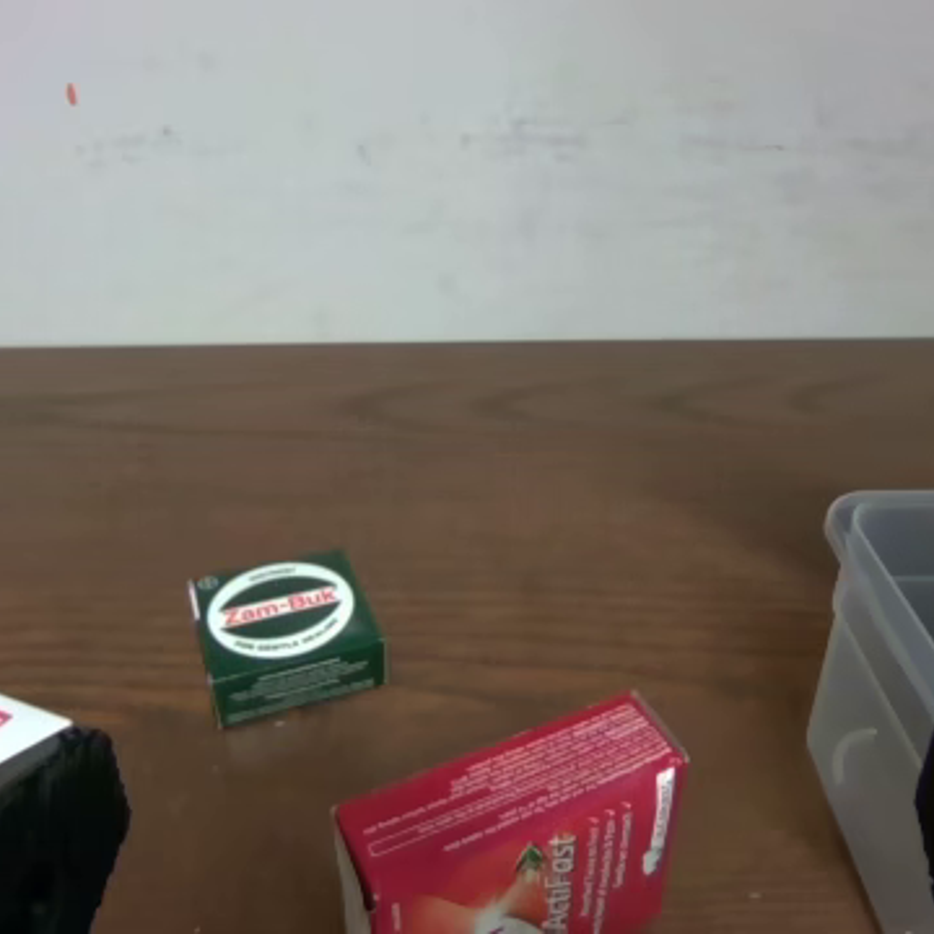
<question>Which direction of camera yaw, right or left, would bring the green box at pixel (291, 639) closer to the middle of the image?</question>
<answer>left</answer>
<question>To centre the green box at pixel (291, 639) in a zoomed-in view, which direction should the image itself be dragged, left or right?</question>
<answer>right</answer>
